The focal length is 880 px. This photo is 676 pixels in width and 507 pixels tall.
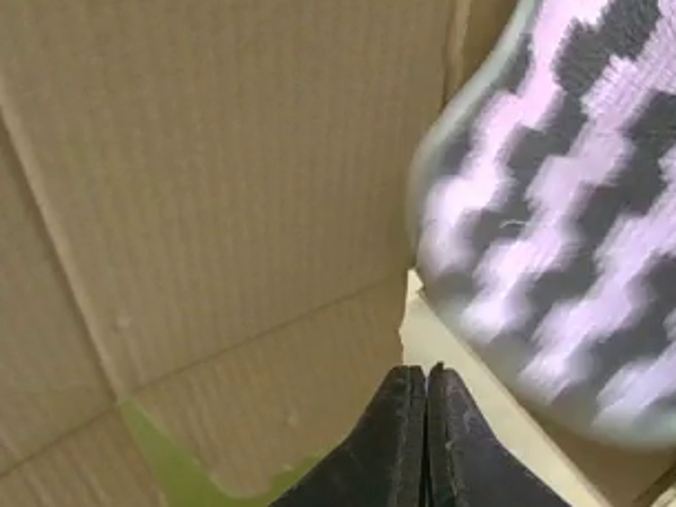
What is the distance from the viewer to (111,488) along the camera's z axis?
236mm

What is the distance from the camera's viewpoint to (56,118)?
5.95 inches

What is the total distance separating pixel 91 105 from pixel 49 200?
0.023 metres

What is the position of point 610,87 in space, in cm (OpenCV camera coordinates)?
(5.3, -3.2, 16.4)

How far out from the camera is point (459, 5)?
0.180 metres

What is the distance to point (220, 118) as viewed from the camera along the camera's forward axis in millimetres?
171

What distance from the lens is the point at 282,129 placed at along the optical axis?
183mm

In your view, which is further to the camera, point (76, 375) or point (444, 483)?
point (76, 375)

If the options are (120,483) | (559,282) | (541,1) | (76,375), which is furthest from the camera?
(120,483)

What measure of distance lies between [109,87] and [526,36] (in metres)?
0.081

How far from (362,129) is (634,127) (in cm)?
6.1

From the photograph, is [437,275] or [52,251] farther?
[437,275]

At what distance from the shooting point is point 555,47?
169mm

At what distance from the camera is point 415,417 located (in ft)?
0.390

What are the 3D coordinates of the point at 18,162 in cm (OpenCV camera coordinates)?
(-5.4, -1.5, 15.5)

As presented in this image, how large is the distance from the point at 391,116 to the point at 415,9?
3.0cm

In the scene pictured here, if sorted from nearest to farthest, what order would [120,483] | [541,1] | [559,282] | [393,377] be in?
[393,377], [541,1], [559,282], [120,483]

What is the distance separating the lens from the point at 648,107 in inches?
6.38

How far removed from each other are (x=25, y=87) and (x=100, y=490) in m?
0.128

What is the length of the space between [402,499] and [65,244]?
0.110 m

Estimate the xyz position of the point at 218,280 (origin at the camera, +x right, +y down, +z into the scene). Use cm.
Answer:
(-2.8, 0.7, 21.5)

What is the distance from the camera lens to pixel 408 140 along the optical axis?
21.0cm
